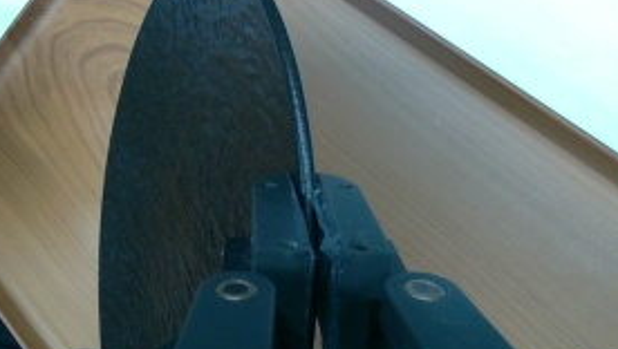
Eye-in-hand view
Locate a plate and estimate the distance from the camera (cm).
(200,162), 16.6 cm
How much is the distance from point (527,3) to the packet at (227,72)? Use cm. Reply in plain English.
I can't answer that: there isn't a packet in the photo.
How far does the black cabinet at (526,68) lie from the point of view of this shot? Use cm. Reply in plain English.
I can't find the black cabinet in this picture.
